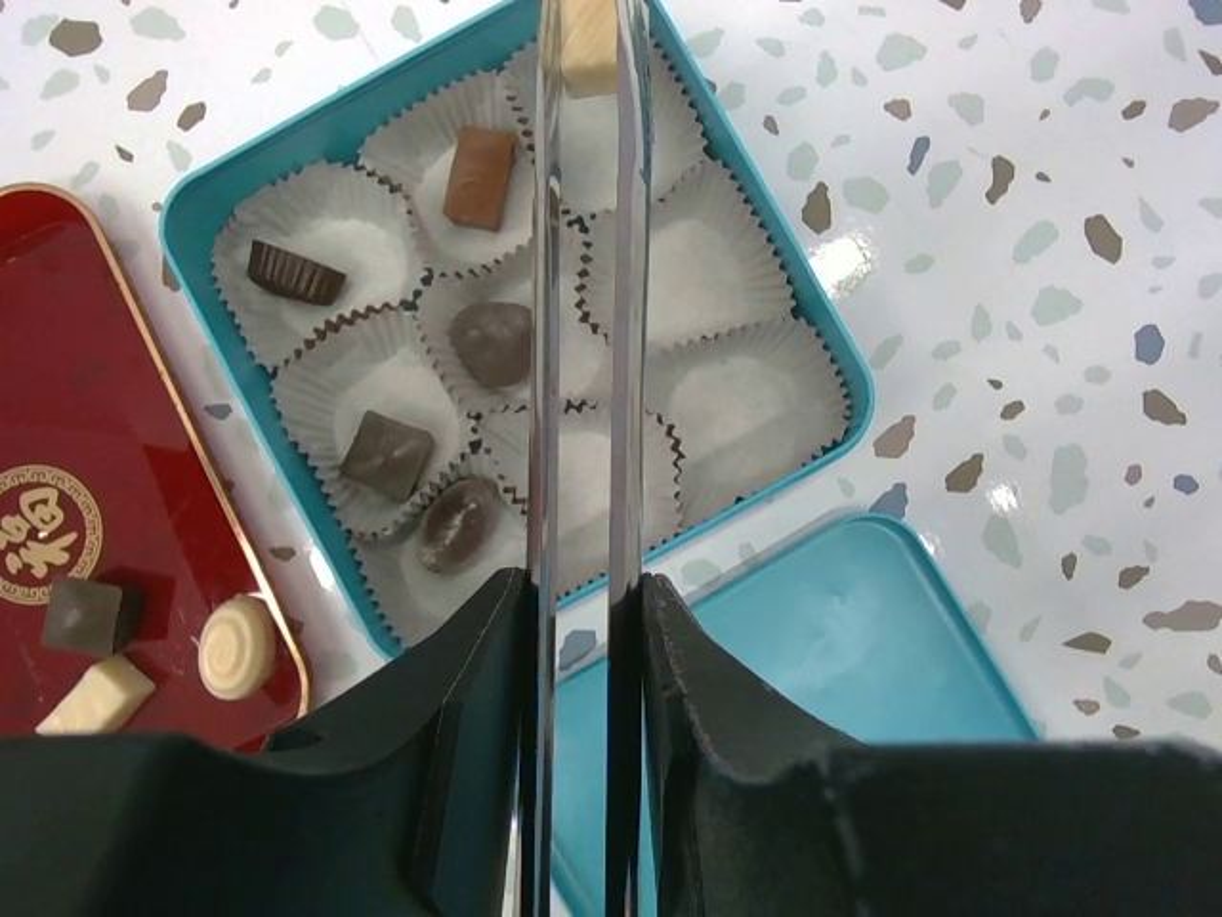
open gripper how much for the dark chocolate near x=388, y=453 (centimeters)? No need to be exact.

3 cm

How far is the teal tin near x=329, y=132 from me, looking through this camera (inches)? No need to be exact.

10 in

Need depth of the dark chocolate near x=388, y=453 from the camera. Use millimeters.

274 mm

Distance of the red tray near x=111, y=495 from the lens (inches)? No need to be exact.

12 in

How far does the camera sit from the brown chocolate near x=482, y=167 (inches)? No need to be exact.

11 in

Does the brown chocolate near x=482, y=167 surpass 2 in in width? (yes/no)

no

